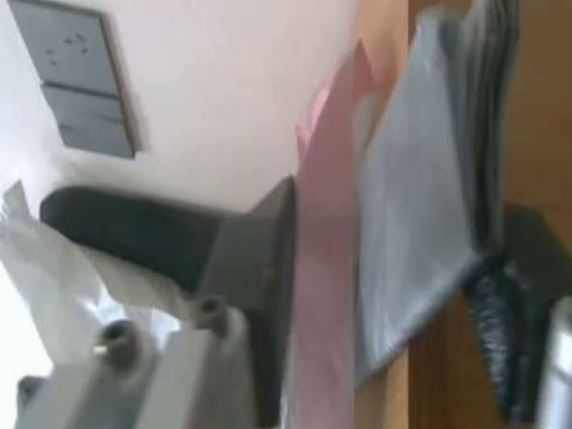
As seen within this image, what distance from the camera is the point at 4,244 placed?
2.063 ft

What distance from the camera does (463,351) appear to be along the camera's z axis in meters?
0.132

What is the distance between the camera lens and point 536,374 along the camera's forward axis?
92 millimetres

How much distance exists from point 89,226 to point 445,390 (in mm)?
630

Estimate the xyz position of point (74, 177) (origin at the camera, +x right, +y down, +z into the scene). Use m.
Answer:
(-0.285, -0.038, 0.655)

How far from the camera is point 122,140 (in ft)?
1.880

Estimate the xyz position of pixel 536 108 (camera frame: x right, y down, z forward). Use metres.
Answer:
(0.098, -0.031, 0.171)

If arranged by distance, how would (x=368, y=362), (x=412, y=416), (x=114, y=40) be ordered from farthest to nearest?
(x=114, y=40), (x=368, y=362), (x=412, y=416)

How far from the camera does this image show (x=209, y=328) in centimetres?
8.9

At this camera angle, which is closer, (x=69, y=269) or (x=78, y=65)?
(x=78, y=65)

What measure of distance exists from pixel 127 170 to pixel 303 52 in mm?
298

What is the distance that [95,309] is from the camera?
63.8 cm

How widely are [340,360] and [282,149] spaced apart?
0.401 m

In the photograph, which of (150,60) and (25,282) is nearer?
(150,60)

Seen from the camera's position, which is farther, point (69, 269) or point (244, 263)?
point (69, 269)

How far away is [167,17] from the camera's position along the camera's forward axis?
1.454ft

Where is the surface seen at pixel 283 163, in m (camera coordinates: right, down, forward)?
(-0.003, -0.047, 0.566)

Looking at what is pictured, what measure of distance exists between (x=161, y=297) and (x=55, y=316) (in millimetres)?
138

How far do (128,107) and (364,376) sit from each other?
17.95 inches

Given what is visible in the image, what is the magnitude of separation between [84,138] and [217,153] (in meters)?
0.163

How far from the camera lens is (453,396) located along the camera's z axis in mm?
127

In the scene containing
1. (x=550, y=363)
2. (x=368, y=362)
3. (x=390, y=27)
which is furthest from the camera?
(x=390, y=27)

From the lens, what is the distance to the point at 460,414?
125mm
